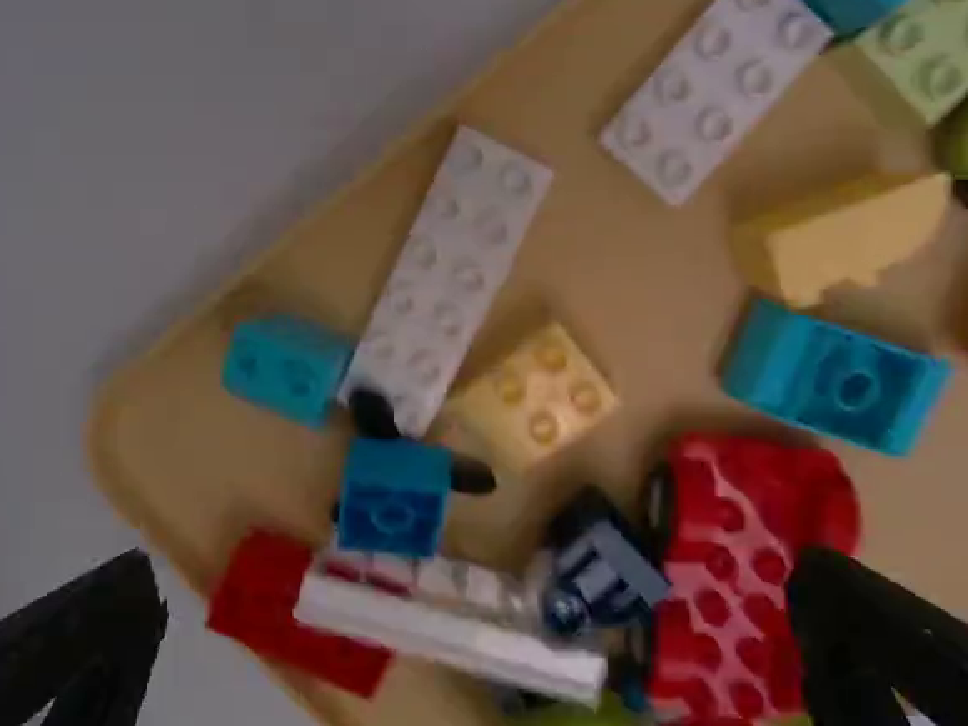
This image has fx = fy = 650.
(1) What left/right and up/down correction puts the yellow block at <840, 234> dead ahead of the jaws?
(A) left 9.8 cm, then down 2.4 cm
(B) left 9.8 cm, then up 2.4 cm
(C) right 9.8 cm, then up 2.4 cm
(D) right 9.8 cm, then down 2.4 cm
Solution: C
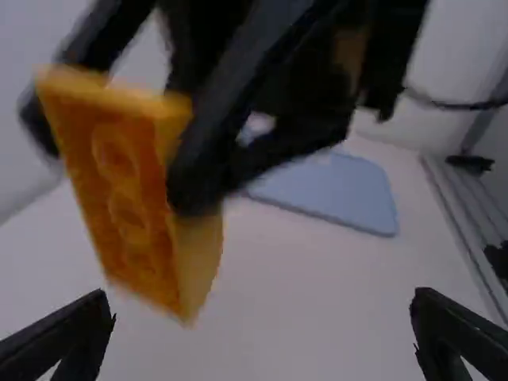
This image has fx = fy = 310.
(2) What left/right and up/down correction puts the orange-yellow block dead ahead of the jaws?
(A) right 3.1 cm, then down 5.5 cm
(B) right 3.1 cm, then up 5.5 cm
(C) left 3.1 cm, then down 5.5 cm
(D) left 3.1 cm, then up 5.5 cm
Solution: D
